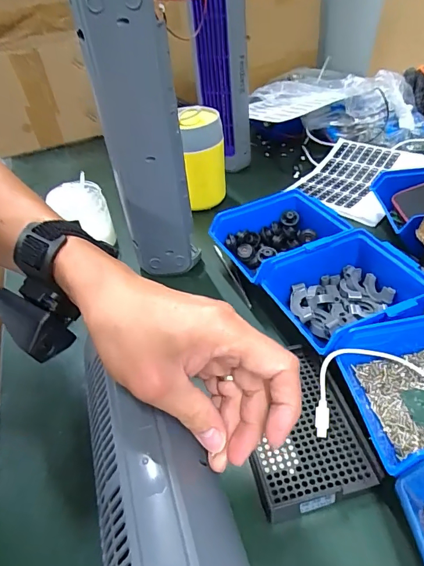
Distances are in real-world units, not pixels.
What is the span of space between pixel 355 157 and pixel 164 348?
0.595 metres

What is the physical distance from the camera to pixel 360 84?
0.679 meters

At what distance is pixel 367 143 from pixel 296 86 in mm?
176

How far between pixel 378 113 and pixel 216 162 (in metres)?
0.326

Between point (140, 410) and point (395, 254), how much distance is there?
0.983 ft

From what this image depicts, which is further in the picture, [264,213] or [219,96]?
[219,96]

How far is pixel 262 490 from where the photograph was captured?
300 millimetres

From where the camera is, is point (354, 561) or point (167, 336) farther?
point (354, 561)

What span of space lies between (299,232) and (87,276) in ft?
1.079

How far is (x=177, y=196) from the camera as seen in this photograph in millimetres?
467

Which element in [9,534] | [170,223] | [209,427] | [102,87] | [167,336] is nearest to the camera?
[167,336]

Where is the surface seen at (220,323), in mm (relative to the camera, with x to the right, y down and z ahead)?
(5, 23, 232)

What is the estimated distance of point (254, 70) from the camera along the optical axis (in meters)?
1.088

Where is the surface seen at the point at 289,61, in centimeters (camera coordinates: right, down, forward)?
(19.9, -56.4, 105.4)

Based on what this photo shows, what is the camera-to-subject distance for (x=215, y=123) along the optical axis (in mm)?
584

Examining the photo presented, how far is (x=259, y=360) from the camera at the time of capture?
9.14 inches

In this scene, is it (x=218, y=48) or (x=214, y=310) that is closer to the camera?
(x=214, y=310)

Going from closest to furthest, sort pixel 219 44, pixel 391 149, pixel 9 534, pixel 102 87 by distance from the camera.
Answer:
pixel 9 534, pixel 102 87, pixel 219 44, pixel 391 149

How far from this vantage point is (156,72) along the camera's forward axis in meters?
0.386

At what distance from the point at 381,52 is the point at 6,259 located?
0.928 metres

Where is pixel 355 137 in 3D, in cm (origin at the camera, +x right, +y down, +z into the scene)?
(26.3, -26.4, 74.6)

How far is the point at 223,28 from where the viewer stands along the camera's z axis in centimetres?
61.4

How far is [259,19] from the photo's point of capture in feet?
3.162
